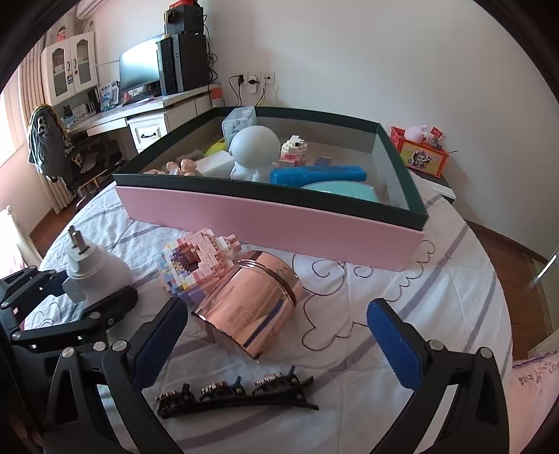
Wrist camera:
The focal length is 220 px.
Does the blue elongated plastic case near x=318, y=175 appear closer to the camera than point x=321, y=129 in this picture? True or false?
True.
